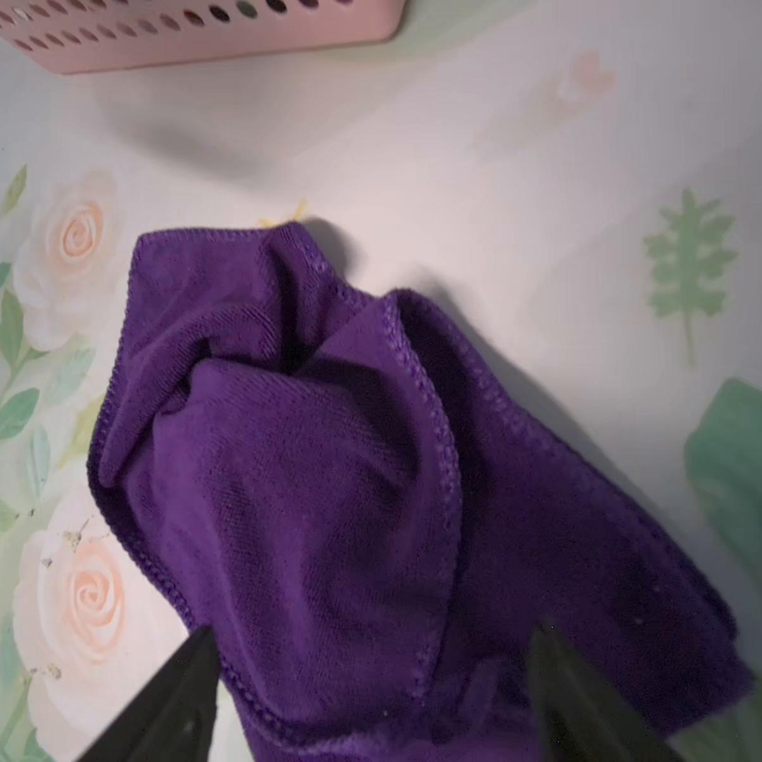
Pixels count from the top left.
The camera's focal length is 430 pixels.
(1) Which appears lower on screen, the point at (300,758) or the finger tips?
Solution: The point at (300,758).
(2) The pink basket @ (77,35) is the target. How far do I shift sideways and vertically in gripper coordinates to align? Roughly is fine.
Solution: Left 14 cm / up 14 cm.
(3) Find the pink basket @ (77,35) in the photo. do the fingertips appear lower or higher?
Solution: Lower.
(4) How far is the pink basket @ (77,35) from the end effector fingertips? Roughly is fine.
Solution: About 28 cm.
